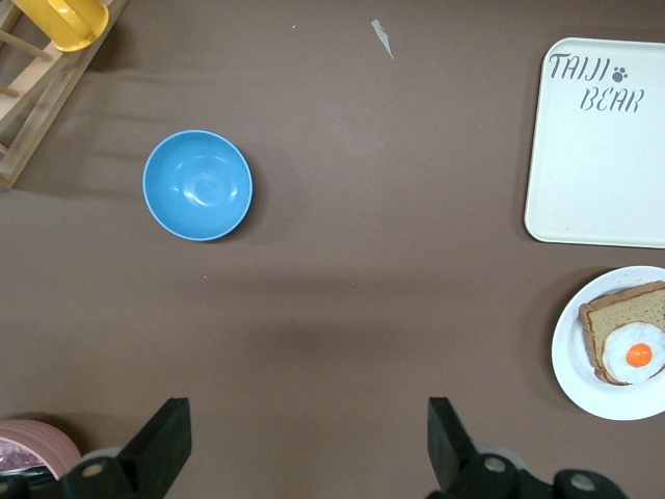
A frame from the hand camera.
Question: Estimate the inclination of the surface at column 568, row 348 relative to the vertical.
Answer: 68°.

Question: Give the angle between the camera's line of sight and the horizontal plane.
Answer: 82°.

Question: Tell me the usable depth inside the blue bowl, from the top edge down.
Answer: 4 centimetres.

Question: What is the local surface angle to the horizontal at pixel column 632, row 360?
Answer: 6°.

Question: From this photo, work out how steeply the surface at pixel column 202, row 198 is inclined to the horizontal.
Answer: 5°.

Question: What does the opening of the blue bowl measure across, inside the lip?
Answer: 12 centimetres.

